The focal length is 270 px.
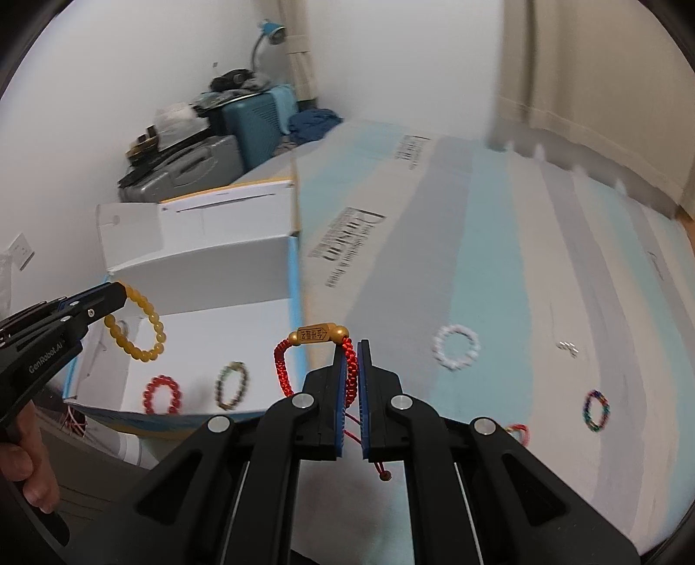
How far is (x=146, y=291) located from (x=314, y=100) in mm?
1194

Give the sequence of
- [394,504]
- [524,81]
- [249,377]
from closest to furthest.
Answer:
[394,504] < [249,377] < [524,81]

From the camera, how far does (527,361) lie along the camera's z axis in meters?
0.327

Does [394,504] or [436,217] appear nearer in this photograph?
[394,504]

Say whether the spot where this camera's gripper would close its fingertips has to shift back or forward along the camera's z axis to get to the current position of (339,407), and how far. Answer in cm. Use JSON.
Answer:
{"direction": "back", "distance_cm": 5.2}

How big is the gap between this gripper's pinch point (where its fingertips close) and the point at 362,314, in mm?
274

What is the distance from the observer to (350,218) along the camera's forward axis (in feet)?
1.977

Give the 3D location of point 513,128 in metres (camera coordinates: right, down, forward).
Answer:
(0.681, -0.661, 0.859)

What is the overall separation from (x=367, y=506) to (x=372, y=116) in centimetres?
132.5

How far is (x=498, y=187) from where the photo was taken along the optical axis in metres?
0.718

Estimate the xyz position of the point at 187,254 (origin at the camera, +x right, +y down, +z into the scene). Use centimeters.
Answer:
(-24.0, -4.1, 33.1)

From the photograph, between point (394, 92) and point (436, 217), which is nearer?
point (436, 217)

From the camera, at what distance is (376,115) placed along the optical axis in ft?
3.474

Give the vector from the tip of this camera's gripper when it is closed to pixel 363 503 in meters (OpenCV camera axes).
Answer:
(0.008, 0.205, 0.091)

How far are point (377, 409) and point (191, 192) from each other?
0.911m

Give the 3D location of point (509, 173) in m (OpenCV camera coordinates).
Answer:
(0.551, -0.389, 0.781)

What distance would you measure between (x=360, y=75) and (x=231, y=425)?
1.314 meters

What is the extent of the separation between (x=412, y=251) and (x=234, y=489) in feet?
1.624

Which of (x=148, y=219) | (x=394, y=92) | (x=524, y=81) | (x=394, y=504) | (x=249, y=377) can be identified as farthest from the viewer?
(x=394, y=92)

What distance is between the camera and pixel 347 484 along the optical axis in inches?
9.33

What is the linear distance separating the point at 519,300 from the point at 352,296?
0.297 meters

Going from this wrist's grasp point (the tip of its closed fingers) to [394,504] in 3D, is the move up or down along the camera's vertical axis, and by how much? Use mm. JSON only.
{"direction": "down", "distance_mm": 206}

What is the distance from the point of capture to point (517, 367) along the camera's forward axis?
0.321 metres

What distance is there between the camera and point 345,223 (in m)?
0.590

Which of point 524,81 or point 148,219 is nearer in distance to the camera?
point 148,219

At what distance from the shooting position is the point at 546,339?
13.76 inches

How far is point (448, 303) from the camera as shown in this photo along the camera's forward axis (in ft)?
1.363
